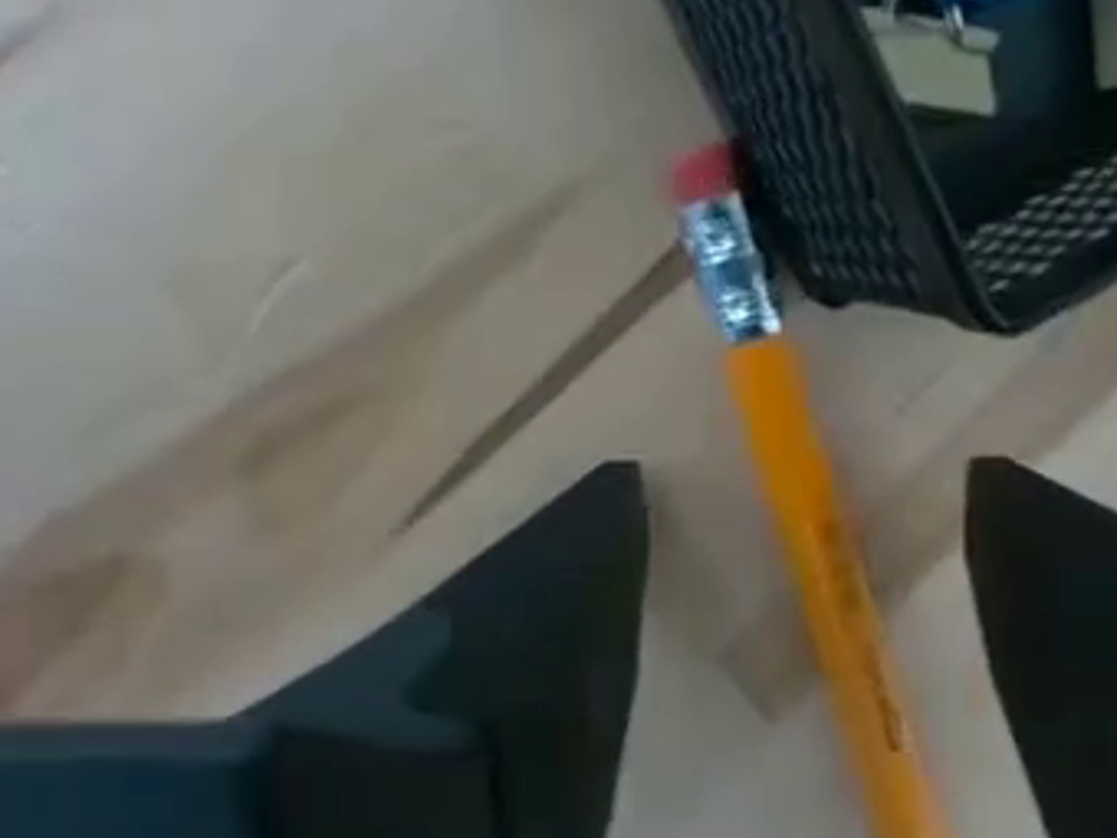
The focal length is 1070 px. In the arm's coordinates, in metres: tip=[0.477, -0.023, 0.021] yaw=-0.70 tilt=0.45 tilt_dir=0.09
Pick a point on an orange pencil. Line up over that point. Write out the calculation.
Orange pencil: pixel (770, 389)
Where the gripper would land: (795, 498)
Error right in the image: about -0.003 m
Error up in the image: about 0.012 m
Image right, in the arm's axes = (cos(yaw), sin(yaw)) = (cos(-0.70), sin(-0.70)) = (0.765, -0.644)
Image up, in the arm's axes = (-sin(yaw), cos(yaw)) = (0.644, 0.765)
Move = error right * image right + error up * image up = -0.003 * (0.765, -0.644) + 0.012 * (0.644, 0.765) = (0.005, 0.011) m
New position = tip + move = (0.477, -0.023) + (0.005, 0.011) = (0.482, -0.012) m
Distance to move = sqrt(0.005^2 + 0.011^2) = 0.012 m
Lined up before the move (within 0.02 m)? 0.012 < 0.02, so yes
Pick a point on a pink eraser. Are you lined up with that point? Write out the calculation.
Pink eraser: pixel (704, 175)
Where the gripper would land: (795, 498)
Error right in the image: about -0.010 m
Error up in the image: about 0.033 m
Image right, in the arm's axes = (cos(yaw), sin(yaw)) = (cos(-0.70), sin(-0.70)) = (0.765, -0.644)
Image up, in the arm's axes = (-sin(yaw), cos(yaw)) = (0.644, 0.765)
Move = error right * image right + error up * image up = -0.010 * (0.765, -0.644) + 0.033 * (0.644, 0.765) = (0.014, 0.032) m
New position = tip + move = (0.477, -0.023) + (0.014, 0.032) = (0.491, 0.009) m
Distance to move = sqrt(0.014^2 + 0.032^2) = 0.035 m
Lined up (within 0.02 m)? 0.035 >= 0.02, so no
